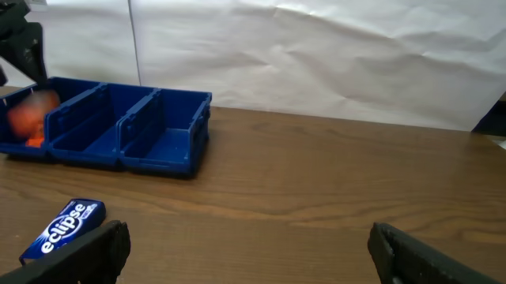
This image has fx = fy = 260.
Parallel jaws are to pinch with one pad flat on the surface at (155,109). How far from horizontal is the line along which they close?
About 0°.
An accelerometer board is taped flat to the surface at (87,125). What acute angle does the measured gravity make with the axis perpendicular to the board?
About 87°.
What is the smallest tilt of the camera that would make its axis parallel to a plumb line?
About 60°.
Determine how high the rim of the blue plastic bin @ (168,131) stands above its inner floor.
About 0.08 m.
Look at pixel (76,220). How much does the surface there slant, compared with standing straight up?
About 87°.
